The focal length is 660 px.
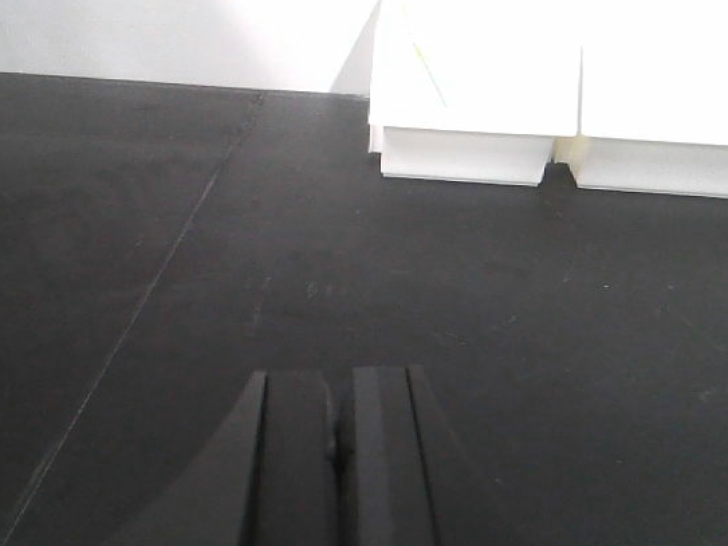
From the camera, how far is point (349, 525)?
0.080 m

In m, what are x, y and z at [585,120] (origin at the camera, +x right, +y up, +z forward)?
(0.163, 0.113, 0.497)

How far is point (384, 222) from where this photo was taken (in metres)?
0.481

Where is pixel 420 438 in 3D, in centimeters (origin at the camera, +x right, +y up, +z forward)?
(0.8, -2.3, 9.5)

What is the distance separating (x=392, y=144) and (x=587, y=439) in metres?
0.283

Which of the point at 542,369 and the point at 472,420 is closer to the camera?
the point at 472,420

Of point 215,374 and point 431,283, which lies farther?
point 431,283

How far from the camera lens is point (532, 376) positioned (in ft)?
1.163

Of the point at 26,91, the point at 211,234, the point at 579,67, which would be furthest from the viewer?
the point at 26,91

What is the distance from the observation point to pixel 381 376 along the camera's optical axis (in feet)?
0.363

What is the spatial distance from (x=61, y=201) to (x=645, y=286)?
409 mm

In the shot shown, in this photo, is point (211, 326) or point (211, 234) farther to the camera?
point (211, 234)

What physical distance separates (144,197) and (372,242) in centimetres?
18.0

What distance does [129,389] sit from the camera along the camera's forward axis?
1.072 feet

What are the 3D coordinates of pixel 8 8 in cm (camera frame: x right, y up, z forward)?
(-38.1, 28.3, 69.0)

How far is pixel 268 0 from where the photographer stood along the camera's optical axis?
67.4 cm

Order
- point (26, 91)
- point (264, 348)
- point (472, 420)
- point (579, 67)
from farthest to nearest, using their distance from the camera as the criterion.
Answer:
point (26, 91) → point (579, 67) → point (264, 348) → point (472, 420)

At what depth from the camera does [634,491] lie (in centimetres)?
29.8

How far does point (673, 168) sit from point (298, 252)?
0.978ft

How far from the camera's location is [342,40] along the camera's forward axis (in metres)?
0.693

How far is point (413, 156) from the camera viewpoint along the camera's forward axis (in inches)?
20.81

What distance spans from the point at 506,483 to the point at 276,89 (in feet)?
1.769

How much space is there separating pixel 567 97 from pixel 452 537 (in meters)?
0.480
